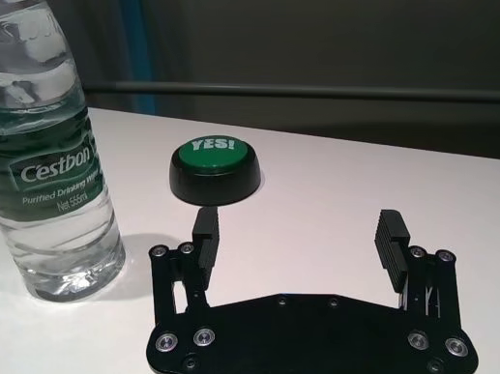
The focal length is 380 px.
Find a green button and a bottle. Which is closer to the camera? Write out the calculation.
Green button: at (209, 153), depth ≈ 34.9 cm
Bottle: at (26, 133), depth ≈ 19.6 cm
Depths: 19.6 < 34.9
Answer: bottle
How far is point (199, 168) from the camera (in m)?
0.336
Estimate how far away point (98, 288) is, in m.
0.264
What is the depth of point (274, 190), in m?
0.371
